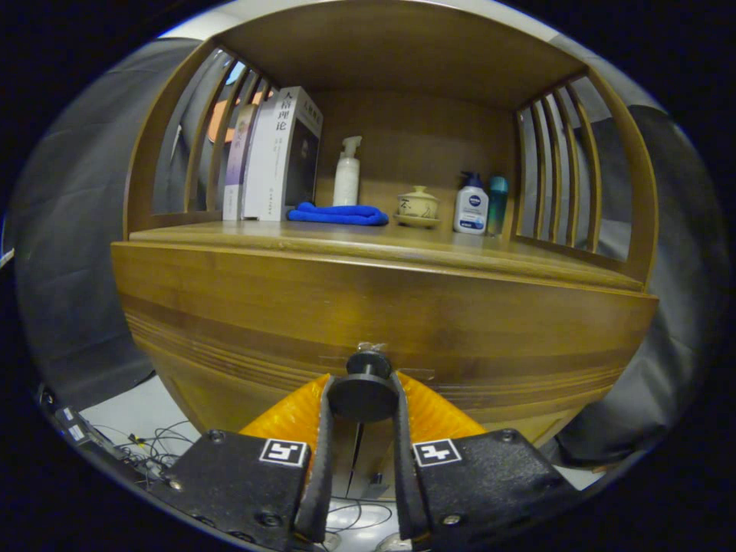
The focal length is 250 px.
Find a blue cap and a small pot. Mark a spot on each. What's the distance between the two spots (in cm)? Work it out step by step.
Blue cap: pixel (499, 185), depth ≈ 39.4 cm
Small pot: pixel (417, 204), depth ≈ 38.6 cm
Gap across the image ≈ 18.5 cm
Depth gap = 39.4 − 38.6 = 0.8 cm
Total distance = √(gap across the image² + depth gap²) = √(18.5² + 0.8²) = 18.5 cm
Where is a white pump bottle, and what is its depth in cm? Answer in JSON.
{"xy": [349, 165], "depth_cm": 40.6}
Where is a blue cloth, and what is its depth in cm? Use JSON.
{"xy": [363, 215], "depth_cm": 33.8}
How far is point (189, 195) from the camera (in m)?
0.249
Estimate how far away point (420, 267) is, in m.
0.136
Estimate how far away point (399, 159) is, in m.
0.434
